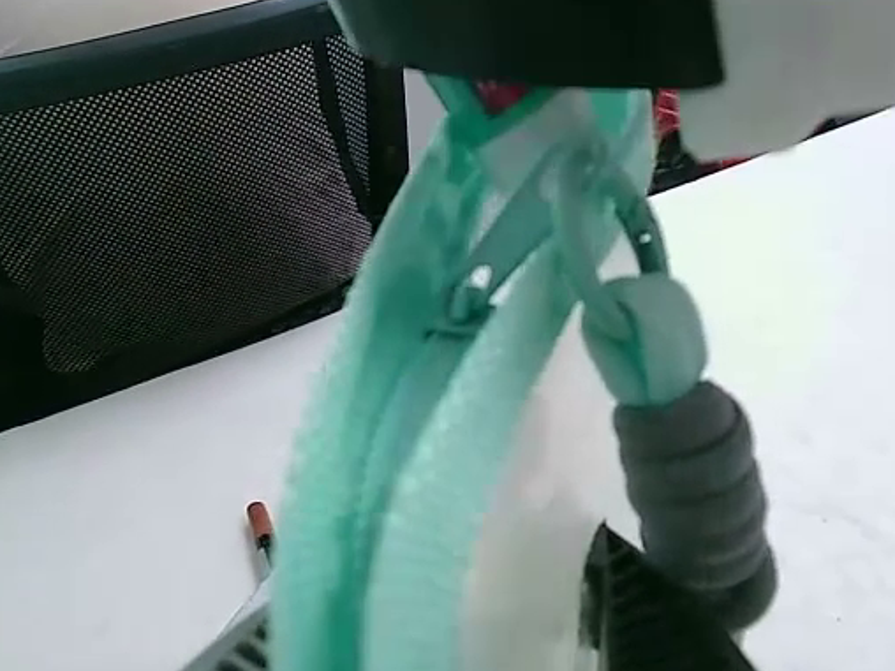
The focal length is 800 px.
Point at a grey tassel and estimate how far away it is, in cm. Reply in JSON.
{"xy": [695, 486], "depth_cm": 14.3}
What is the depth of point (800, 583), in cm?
34.3
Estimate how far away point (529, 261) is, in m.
0.13
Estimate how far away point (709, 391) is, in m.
0.14
